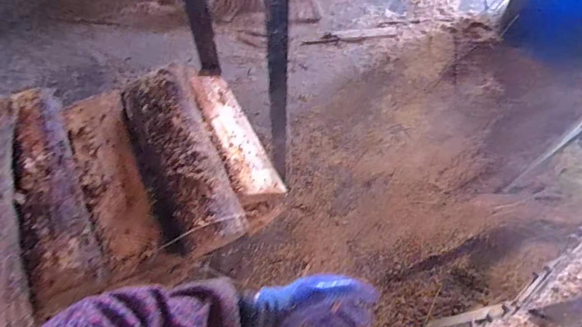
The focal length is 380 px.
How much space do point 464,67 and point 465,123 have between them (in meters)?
0.297

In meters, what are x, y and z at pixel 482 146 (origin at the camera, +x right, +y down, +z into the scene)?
(0.824, -0.075, 1.627)

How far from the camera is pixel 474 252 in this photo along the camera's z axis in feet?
4.785

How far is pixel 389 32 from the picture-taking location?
6.182 ft

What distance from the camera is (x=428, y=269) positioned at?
1419 millimetres

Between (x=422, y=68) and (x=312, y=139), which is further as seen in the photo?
(x=422, y=68)

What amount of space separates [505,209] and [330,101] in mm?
829

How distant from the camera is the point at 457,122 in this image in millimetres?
1692

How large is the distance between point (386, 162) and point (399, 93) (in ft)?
1.174

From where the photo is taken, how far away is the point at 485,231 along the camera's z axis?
58.07 inches

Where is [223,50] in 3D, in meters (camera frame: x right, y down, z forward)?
(-0.306, -0.517, 1.724)

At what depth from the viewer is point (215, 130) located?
100.8 centimetres

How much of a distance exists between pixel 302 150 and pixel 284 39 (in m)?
0.946

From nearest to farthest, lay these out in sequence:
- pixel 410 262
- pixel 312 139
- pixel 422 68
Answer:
pixel 410 262
pixel 312 139
pixel 422 68

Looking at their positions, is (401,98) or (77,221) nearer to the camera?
(77,221)

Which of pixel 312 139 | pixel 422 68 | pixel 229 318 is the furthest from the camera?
pixel 422 68

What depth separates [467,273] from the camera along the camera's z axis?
1.425m

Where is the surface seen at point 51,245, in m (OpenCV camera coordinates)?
(-0.491, 0.169, 0.777)

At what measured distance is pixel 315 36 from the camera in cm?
186.2

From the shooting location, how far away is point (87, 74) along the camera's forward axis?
5.539 feet

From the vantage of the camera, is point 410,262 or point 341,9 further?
point 341,9

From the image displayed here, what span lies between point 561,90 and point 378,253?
43.38 inches

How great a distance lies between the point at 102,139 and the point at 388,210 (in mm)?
1059
